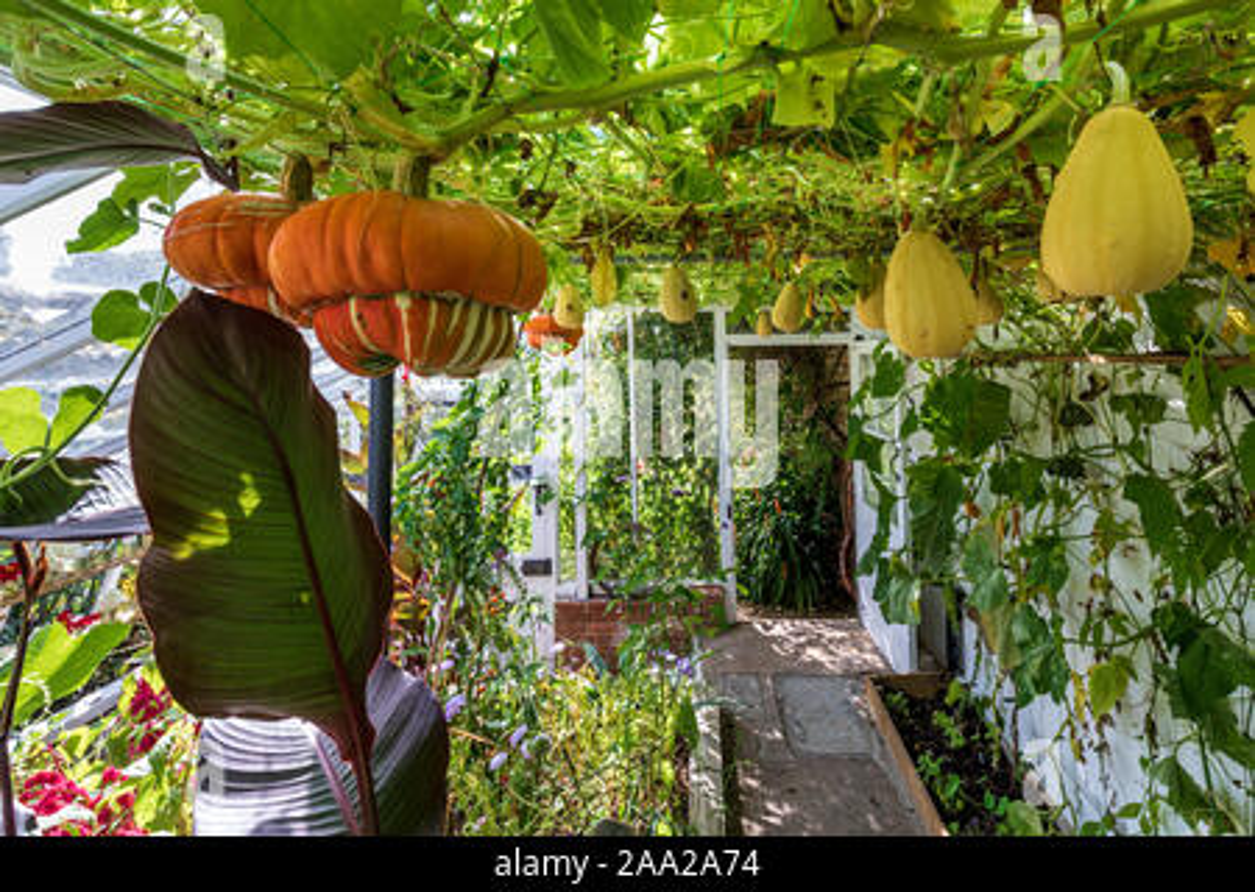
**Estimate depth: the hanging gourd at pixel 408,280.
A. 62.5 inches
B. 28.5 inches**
B. 28.5 inches

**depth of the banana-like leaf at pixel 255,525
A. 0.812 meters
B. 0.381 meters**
A. 0.812 meters

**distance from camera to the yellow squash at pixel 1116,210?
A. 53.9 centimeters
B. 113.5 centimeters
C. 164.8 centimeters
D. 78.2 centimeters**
D. 78.2 centimeters

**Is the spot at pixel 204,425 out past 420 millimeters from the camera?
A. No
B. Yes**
B. Yes

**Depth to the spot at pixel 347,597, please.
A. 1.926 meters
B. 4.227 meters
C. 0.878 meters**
C. 0.878 meters

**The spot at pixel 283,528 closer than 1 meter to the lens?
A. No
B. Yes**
B. Yes

